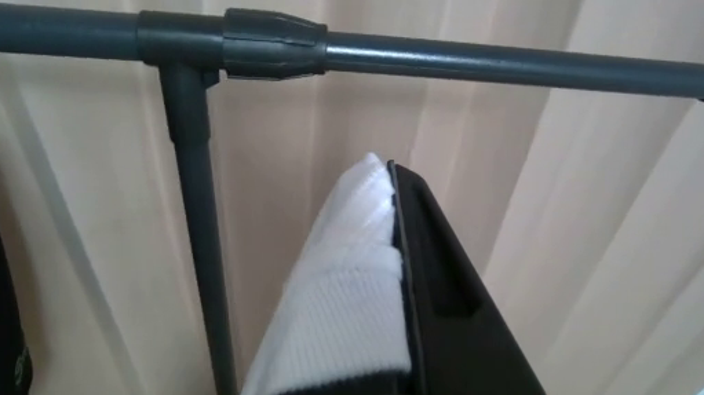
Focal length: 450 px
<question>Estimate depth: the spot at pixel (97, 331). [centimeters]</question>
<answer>80.4 centimetres.</answer>
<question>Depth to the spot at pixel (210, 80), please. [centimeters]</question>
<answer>24.2 centimetres.</answer>
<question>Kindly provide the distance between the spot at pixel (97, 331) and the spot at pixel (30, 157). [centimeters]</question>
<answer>37.8 centimetres.</answer>
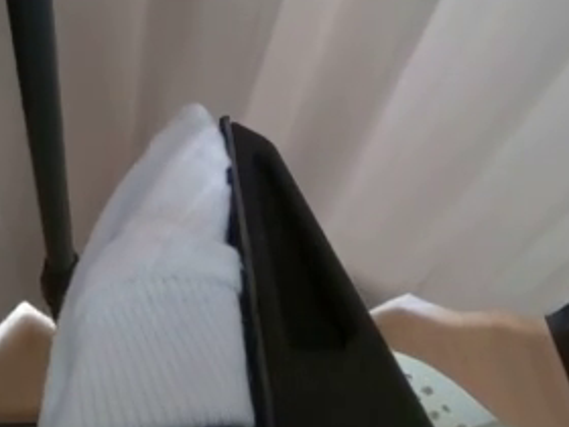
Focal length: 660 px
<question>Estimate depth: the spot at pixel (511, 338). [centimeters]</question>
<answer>154.4 centimetres.</answer>
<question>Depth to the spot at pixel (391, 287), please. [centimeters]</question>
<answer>133.3 centimetres.</answer>
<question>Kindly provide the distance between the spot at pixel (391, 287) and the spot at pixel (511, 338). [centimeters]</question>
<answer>37.1 centimetres.</answer>
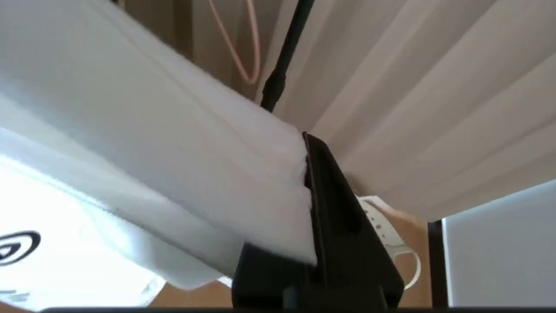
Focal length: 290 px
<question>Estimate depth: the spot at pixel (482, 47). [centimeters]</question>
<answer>62.8 centimetres.</answer>
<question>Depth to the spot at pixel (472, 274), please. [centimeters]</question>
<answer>110.7 centimetres.</answer>
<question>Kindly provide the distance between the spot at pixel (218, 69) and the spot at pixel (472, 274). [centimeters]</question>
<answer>121.8 centimetres.</answer>
